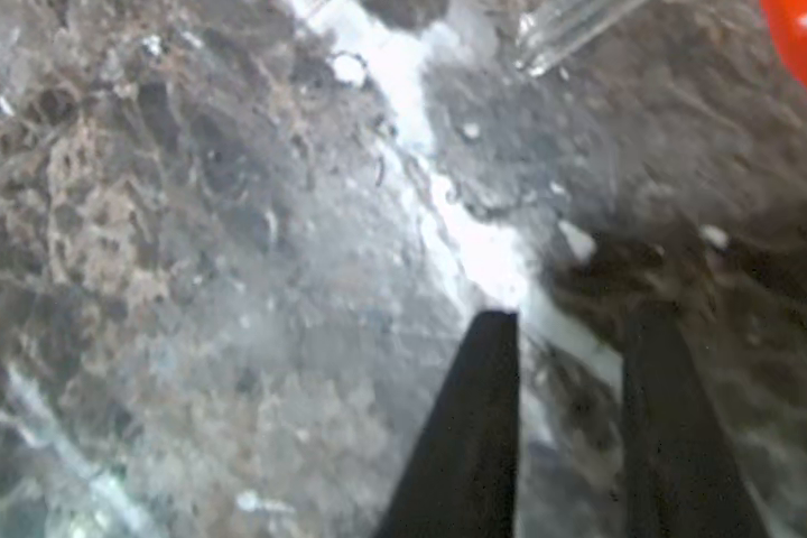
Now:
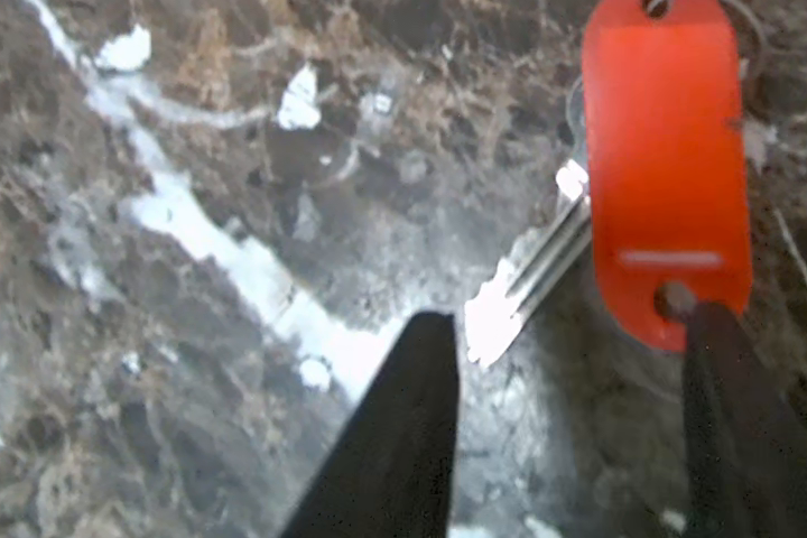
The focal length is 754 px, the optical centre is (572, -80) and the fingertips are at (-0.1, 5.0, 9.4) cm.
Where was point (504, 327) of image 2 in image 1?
[561, 42]
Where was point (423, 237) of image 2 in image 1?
out of view
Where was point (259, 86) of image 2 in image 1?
out of view
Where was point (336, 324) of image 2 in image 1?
[375, 23]
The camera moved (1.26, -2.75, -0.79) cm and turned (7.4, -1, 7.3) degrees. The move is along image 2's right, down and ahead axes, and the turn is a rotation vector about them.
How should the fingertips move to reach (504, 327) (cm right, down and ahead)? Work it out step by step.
Match in image 1: (561, 42)
Lens distortion: small, but non-square pixels can throw off triangulation
Depth ≈ 11.4 cm
Right of the camera ≈ -1.0 cm
Down from the camera ≈ 5.8 cm
Offset = (right, down, depth) − fingertips = (-1.0, 5.8, 11.4) − (-0.1, 5.0, 9.4) = (-0.9, 0.8, 2.0) cm
Would the fingertips close on that exact spot? maybe
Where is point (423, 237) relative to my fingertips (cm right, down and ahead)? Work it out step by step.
Match in image 1: out of view, so can't triangulate
Depth ≈ 12.0 cm
Right of the camera ≈ -2.4 cm
Down from the camera ≈ 4.7 cm
Offset = (right, down, depth) − fingertips = (-2.4, 4.7, 12.0) − (-0.1, 5.0, 9.4) = (-2.3, -0.3, 2.6) cm
Would the fingertips close on that exact spot? no
